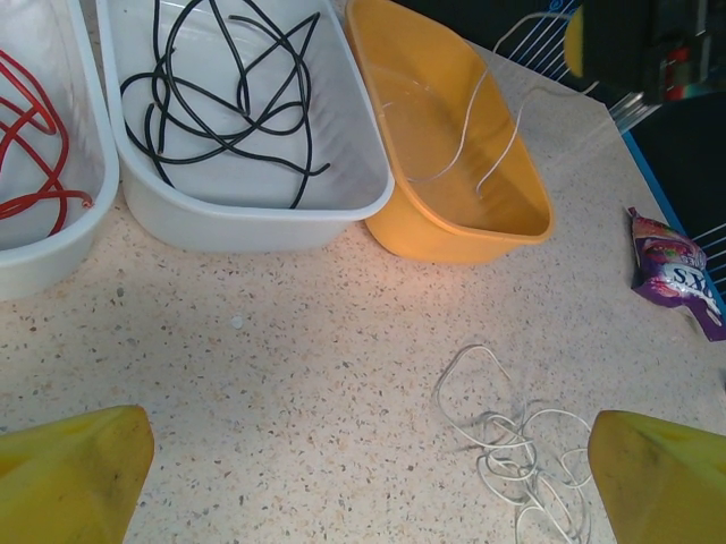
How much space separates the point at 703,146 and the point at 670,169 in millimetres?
53

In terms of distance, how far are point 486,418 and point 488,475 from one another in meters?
0.038

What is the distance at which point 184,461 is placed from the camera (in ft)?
0.698

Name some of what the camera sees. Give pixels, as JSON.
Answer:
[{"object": "black cables", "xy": [216, 108]}]

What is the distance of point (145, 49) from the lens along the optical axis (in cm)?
31.1

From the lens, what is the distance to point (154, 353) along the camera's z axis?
22.9 cm

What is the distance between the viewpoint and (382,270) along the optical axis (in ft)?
1.090

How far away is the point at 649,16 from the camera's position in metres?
0.193

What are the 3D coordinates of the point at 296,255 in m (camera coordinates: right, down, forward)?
(-0.045, -0.011, 0.300)

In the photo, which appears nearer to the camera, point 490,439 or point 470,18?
point 490,439

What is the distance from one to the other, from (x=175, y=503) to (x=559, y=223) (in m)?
0.452

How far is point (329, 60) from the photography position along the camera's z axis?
13.38 inches

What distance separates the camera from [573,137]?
2.037 feet

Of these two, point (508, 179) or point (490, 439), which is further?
point (508, 179)

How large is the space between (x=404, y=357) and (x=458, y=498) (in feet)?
0.308

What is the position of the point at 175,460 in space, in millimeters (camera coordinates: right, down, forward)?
(-90, 91, 211)

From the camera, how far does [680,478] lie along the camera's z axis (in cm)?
6.8

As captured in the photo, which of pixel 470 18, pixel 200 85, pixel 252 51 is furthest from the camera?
pixel 470 18
